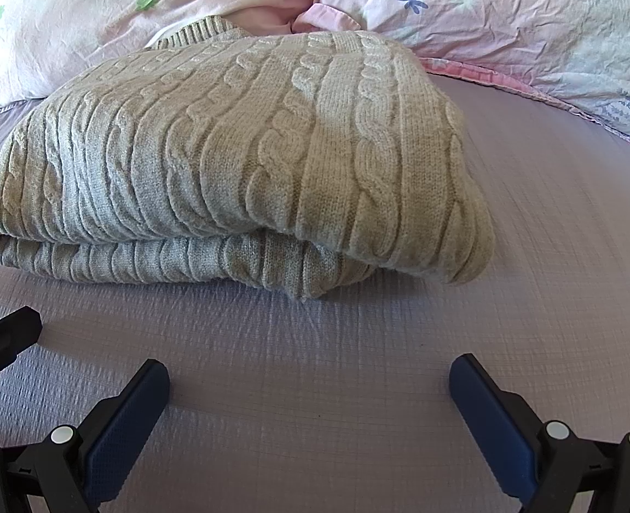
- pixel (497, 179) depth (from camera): 164 mm
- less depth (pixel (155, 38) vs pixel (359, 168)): pixel (359, 168)
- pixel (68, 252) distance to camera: 115 mm
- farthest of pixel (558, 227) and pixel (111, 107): pixel (558, 227)
